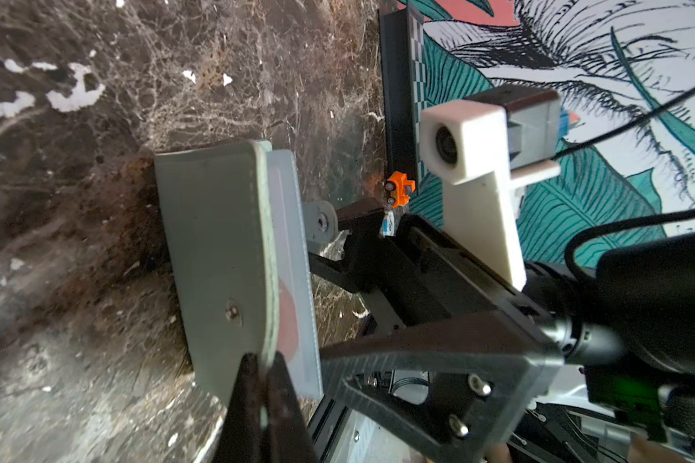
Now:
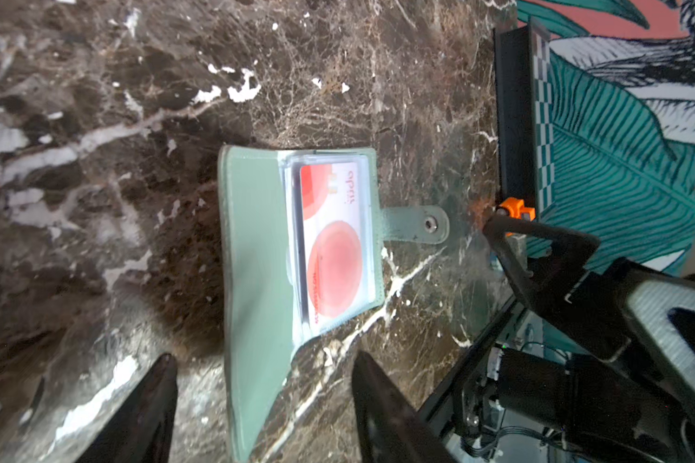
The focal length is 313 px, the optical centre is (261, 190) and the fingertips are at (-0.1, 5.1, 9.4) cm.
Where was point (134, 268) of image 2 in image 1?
out of view
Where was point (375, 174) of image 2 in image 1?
[267, 176]
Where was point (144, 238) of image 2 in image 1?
out of view
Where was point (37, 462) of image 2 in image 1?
out of view
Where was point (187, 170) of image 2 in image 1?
out of view
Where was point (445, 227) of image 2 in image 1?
[334, 224]
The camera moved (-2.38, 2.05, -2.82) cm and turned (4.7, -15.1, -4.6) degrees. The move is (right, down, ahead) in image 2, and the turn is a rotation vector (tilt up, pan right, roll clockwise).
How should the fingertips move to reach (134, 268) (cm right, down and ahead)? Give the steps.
Same point in image 1: out of view, so can't triangulate
Estimated depth ≈ 12.4 cm
Right of the camera ≈ -5.0 cm
Down from the camera ≈ 2.9 cm
From the fingertips = (right, down, depth) − fingertips = (-5.0, 2.9, 12.4) − (-0.1, 5.1, 9.4) = (-4.9, -2.2, 3.0) cm
Between the fingers? no
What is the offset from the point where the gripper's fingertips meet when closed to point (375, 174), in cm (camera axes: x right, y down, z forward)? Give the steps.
Same point in image 1: (267, 176)
Lens distortion: small
Without the rotation = (267, 176) rotated by (-4.7, 15.1, 4.6) degrees = (352, 206)
Shift in y = 206 − 174 = 32 px
Pixels from centre = 206 − 190 = 16 px
Depth = (focal length × move down − pixels from centre × move ahead) ÷ shift = (313 × 2.05 − 16 × (-2.82)) ÷ 32 = (641.65 − (-45.12)) ÷ 32 = 686.77 ÷ 32 = 21.5 cm
Right of the camera = (x − centre x) × depth ÷ focal length = (375 − 261) × 21.5 ÷ 313 = 7.8 cm
Down from the camera = (y − centre y) × depth ÷ focal length = (174 − 190) × 21.5 ÷ 313 = -1.1 cm
From the fingertips = (right, down, depth) − fingertips = (7.8, -1.1, 21.5) − (-0.1, 5.1, 9.4) = (7.9, -6.2, 12.1) cm
Between the fingers? no
